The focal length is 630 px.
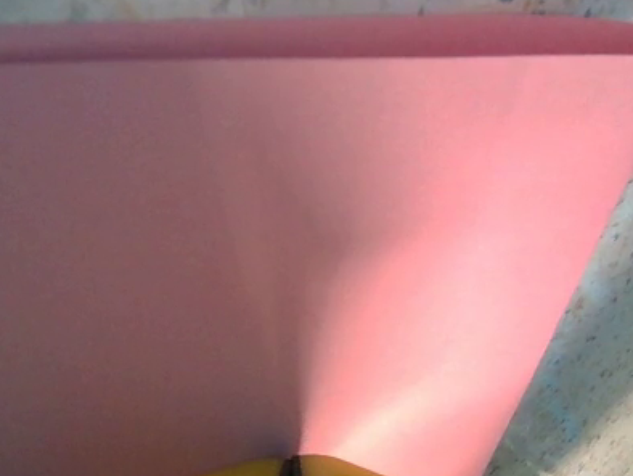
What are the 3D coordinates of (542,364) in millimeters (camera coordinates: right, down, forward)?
(49, 27, 138)

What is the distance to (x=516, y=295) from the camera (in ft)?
0.352

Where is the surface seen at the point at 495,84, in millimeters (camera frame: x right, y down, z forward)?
(21, -18, 76)

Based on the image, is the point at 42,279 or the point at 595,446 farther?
the point at 595,446

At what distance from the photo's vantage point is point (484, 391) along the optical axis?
0.394 ft

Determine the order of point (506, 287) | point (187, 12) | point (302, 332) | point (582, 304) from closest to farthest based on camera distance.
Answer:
point (187, 12), point (302, 332), point (506, 287), point (582, 304)

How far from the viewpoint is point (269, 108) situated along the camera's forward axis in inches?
2.27

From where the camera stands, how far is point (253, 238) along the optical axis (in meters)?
0.064

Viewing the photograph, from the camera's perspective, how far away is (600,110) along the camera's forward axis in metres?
0.094

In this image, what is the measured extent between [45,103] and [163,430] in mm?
40

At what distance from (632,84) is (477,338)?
0.150ft

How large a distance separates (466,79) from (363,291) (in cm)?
2.8

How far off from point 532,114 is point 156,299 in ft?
0.178

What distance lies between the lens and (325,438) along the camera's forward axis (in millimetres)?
92

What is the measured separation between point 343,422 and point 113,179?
0.057 meters

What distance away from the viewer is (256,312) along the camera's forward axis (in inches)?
2.75

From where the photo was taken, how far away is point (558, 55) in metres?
0.082

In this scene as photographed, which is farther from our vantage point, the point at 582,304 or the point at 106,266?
the point at 582,304

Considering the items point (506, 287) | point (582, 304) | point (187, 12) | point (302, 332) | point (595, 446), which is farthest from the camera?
point (595, 446)

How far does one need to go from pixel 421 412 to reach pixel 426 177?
0.160ft

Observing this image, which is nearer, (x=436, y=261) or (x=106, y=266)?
(x=106, y=266)

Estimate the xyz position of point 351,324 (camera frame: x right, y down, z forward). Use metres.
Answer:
(0.004, 0.011, 0.082)

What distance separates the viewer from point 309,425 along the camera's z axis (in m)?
0.088
